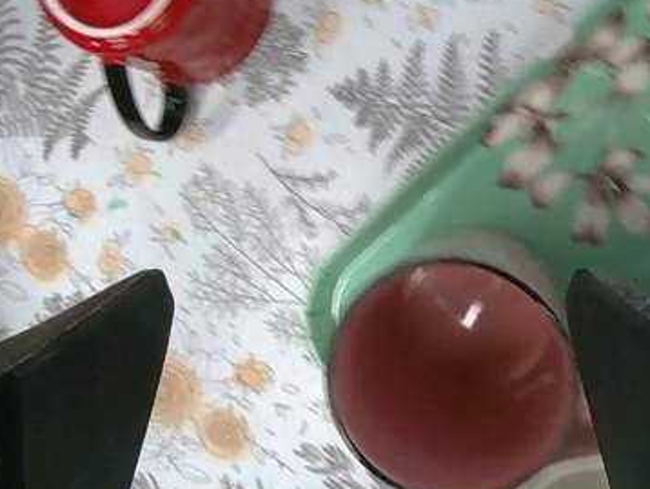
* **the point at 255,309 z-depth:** 39.3 centimeters
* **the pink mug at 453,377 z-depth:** 27.0 centimeters
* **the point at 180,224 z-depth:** 40.0 centimeters
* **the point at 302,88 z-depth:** 37.2 centimeters
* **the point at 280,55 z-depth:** 37.3 centimeters
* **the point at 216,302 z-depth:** 39.9 centimeters
